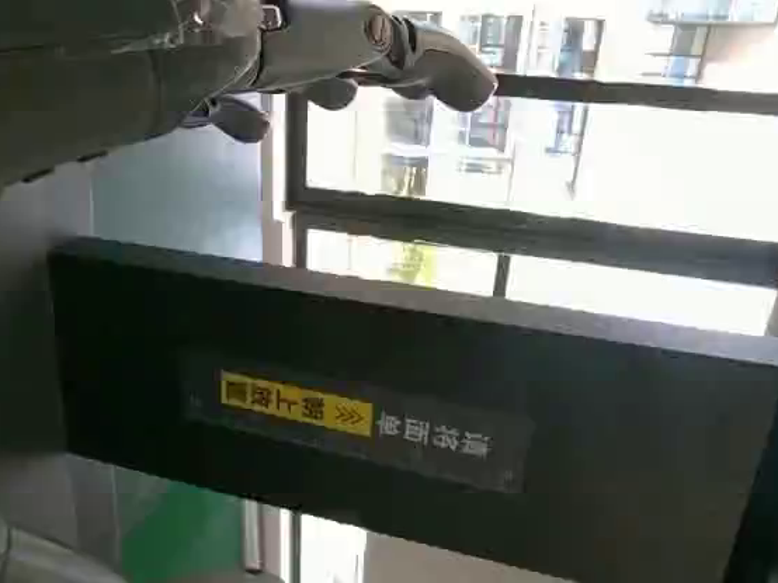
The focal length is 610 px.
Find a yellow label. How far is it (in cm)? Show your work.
Location: (316, 408)
Endpoints: (220, 387), (371, 420)
Size in pixels = sqrt((371 - 220)^2 + (420 - 387)^2) = 155 px
Real size: about 8.9 cm
Depth = focal length * real size / size in pixels = 610 * 8.9 / 155 = 35.0 cm
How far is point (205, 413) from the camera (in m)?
0.351
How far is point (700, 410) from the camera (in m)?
0.265
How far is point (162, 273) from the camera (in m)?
0.342
